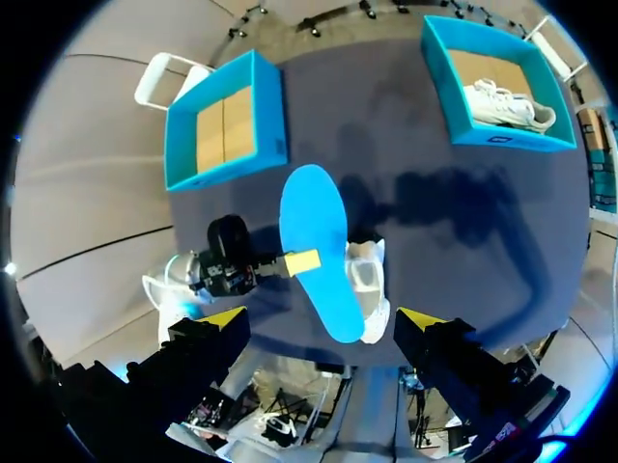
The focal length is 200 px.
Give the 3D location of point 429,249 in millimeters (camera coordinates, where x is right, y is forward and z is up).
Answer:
(255, 441, -29)

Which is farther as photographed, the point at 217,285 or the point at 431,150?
the point at 431,150

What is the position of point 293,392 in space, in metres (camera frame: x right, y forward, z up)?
(-0.345, 1.839, -1.798)

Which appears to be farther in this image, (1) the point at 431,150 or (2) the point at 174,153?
(2) the point at 174,153

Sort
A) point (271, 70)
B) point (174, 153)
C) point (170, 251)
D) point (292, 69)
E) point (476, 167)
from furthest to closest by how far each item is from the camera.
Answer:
1. point (170, 251)
2. point (174, 153)
3. point (292, 69)
4. point (271, 70)
5. point (476, 167)

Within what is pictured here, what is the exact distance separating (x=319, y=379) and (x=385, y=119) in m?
2.114

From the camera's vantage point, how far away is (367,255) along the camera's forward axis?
1.234ft

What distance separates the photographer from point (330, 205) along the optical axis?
24.9 centimetres

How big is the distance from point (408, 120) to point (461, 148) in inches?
5.57

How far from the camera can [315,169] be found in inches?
10.01

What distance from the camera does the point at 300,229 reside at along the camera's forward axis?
0.255 meters

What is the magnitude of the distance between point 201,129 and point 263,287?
595 mm

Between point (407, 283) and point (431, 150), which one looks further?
point (407, 283)

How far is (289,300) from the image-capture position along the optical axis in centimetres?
58.7

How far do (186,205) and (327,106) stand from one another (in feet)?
1.994

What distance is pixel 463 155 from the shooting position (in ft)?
1.199

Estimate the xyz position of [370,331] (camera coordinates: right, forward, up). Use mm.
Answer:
(115, 447, -228)

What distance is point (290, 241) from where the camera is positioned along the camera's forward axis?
0.846 feet

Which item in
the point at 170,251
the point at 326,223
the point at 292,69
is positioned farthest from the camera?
the point at 170,251

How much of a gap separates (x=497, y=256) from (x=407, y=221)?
0.917 ft

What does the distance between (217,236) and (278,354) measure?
2.008ft

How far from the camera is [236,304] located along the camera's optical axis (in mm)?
666

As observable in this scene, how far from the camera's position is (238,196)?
56.1 cm
